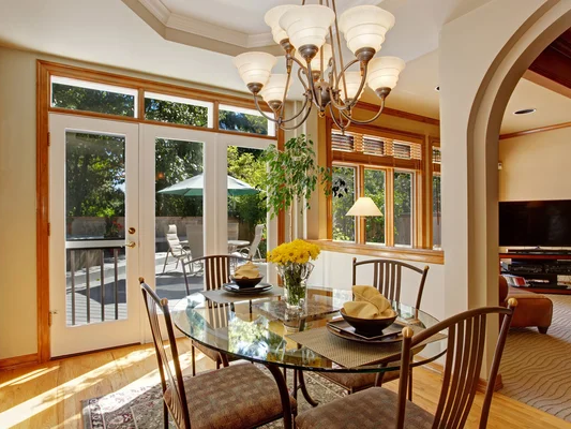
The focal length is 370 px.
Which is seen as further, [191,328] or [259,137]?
[259,137]

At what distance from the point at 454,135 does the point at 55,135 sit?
3.17 metres

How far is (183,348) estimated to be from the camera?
3367 millimetres

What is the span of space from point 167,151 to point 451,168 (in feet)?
8.30

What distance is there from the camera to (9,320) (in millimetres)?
2892

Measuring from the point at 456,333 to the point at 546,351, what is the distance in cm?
290

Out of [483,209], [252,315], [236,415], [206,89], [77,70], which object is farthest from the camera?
[206,89]

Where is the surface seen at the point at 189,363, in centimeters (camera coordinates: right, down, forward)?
(-80, 122, 304)

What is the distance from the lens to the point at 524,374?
2.86 meters

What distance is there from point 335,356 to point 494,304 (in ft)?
5.86

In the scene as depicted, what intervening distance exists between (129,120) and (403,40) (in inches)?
96.8

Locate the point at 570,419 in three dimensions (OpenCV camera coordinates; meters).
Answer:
(1.68, 1.21, 2.25)

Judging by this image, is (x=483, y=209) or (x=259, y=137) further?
(x=259, y=137)

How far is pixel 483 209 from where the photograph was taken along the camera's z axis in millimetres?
2533

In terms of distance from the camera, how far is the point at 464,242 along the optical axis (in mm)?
2582

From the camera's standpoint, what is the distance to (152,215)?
3.51 metres

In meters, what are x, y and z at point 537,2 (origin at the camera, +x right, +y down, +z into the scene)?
(1.44, -1.21, 2.17)

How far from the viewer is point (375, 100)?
478cm

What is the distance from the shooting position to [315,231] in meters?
4.34

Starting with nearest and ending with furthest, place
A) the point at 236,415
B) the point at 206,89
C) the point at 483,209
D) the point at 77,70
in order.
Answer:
the point at 236,415, the point at 483,209, the point at 77,70, the point at 206,89

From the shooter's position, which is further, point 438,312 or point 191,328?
point 438,312

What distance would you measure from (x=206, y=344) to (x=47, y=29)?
8.46 feet

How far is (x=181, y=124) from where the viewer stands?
3.66m
